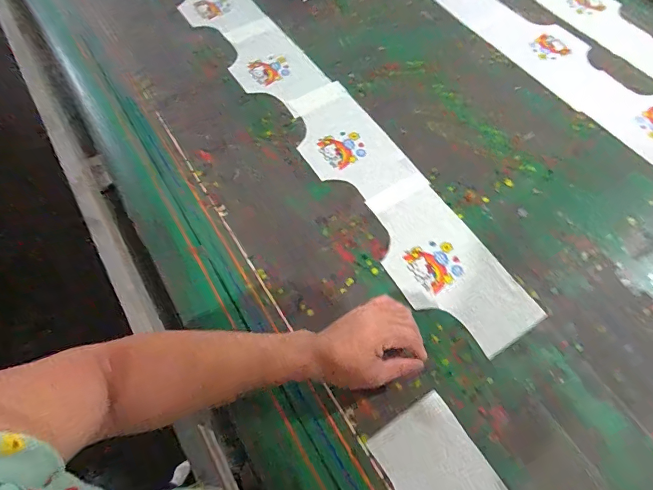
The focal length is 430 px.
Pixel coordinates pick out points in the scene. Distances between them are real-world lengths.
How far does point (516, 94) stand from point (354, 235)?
0.430 m

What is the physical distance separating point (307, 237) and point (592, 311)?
435 millimetres

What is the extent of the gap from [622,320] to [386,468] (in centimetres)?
38.7

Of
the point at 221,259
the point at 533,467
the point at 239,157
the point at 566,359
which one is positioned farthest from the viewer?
the point at 239,157

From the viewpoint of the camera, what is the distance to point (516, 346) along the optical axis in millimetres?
573

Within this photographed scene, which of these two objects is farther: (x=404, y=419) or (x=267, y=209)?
(x=267, y=209)

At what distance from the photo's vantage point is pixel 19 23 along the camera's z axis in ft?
3.788

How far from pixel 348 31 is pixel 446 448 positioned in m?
0.815

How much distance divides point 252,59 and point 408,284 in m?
0.572

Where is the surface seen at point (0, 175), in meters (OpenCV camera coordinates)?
(-0.878, -0.195, 1.261)

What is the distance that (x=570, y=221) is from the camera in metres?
0.647

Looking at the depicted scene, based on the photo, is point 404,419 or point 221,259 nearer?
point 404,419

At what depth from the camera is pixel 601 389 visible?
1.770ft

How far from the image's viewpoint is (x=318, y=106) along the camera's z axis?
808 mm

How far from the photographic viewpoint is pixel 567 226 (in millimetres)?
643

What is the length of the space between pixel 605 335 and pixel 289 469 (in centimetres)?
45.3

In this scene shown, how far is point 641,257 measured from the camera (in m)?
0.605

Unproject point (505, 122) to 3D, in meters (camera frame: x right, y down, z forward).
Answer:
(0.328, -0.226, 0.743)

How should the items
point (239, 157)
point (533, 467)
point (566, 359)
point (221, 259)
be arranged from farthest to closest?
point (239, 157)
point (221, 259)
point (566, 359)
point (533, 467)

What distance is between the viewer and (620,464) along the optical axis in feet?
1.631

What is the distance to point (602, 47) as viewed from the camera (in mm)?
825

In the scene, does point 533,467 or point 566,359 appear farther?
point 566,359

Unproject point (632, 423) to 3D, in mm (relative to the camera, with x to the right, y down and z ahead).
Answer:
(389, 226, 515)
